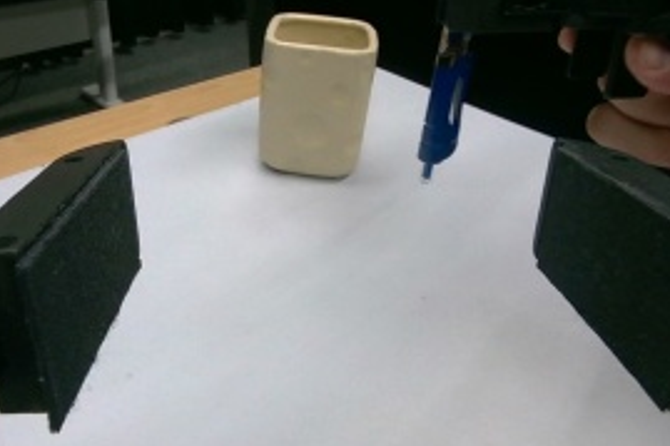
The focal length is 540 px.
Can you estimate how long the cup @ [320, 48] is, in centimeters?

roughly 12.4 centimeters

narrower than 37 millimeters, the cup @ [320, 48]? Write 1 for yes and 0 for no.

0

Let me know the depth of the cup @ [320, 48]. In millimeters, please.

roughly 370 millimeters

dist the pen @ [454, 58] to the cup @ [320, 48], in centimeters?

roughly 16.5 centimeters

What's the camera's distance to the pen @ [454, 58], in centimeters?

roughly 21.9 centimeters

